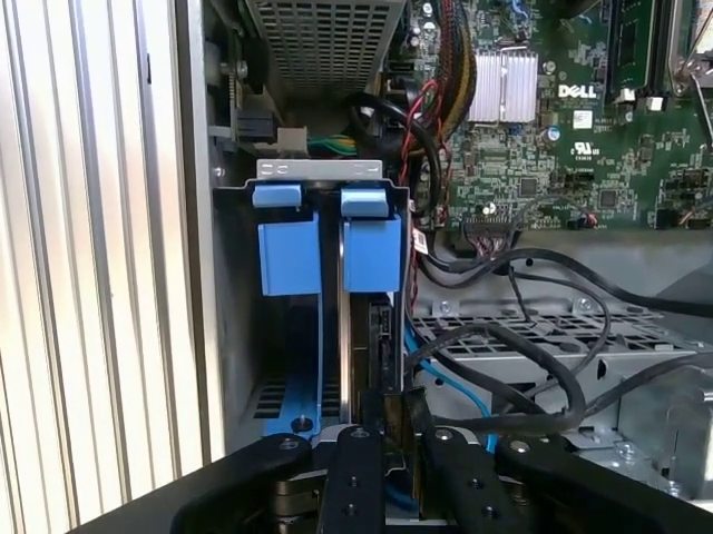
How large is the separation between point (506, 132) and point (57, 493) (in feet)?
1.36

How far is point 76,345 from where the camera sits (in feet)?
1.03

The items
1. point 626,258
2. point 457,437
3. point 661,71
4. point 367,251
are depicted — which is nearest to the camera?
point 457,437

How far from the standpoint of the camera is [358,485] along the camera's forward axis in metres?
0.08

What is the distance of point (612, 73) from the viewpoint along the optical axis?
0.934ft

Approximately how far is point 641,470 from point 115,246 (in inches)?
13.43

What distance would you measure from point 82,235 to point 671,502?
34.2 centimetres

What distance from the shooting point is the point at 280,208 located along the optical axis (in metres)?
0.16

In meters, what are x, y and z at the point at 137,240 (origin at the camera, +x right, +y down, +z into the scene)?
(-0.155, -0.023, 0.311)

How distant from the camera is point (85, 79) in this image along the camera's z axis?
29.0 centimetres

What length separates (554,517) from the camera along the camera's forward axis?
86 mm

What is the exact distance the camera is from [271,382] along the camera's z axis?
25.8 cm

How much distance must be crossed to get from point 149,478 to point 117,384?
0.257 ft

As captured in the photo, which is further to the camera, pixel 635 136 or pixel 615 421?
pixel 635 136

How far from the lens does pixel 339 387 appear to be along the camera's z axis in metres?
0.18

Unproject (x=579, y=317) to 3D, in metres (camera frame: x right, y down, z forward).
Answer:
(0.155, 0.031, 0.304)

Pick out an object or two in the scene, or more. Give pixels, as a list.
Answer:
- black connector [392,406]

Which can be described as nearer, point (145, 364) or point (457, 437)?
point (457, 437)
